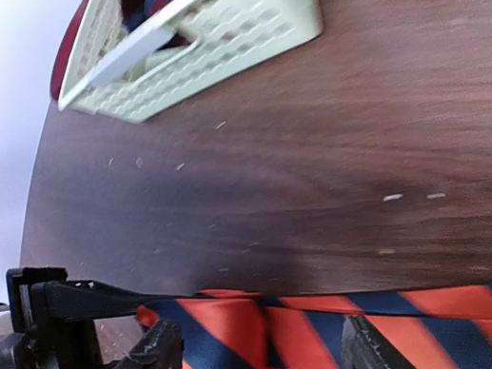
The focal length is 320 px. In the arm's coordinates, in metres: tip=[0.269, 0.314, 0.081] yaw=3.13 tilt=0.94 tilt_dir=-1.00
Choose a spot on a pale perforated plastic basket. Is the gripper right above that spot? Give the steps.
Pale perforated plastic basket: pixel (252, 10)
Where the gripper would land: (342, 308)
Error right in the picture ≈ -0.015 m
Error up in the picture ≈ 0.153 m
Picture right, in the arm's axes = (cos(yaw), sin(yaw)) = (cos(3.13), sin(3.13)) = (-1.000, 0.012)
Picture up, in the arm's axes = (-sin(yaw), cos(yaw)) = (-0.012, -1.000)
Move = error right × picture right + error up × picture up = -0.015 × (-1.000, 0.012) + 0.153 × (-0.012, -1.000) = (0.013, -0.153) m
Target = tip + move = (0.269, 0.314) + (0.013, -0.153) = (0.282, 0.161) m
Length of the move = √(0.013² + (-0.153)²) = 0.154 m
Lined up (within 0.02 m)? 0.154 ≥ 0.02, so no
